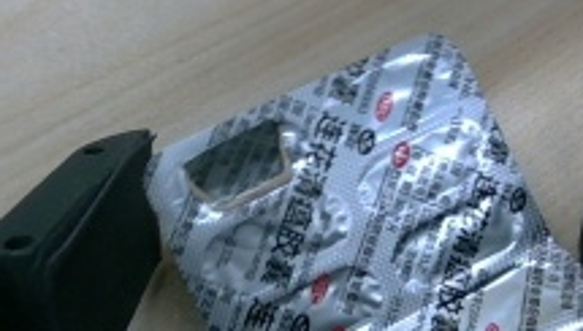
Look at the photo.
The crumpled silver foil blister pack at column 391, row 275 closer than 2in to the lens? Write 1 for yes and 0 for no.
0
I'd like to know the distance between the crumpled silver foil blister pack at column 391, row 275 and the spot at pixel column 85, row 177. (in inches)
1.8in
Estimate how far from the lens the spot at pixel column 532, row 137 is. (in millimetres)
113mm
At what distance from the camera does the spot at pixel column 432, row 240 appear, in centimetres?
9.2cm
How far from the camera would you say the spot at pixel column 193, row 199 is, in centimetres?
8.9cm
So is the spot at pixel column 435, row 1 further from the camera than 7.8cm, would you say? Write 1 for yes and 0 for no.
1
